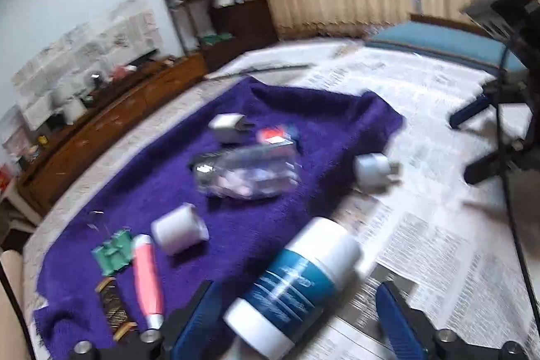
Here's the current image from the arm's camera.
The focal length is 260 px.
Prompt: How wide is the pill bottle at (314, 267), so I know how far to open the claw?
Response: I'd say 3.5 centimetres.

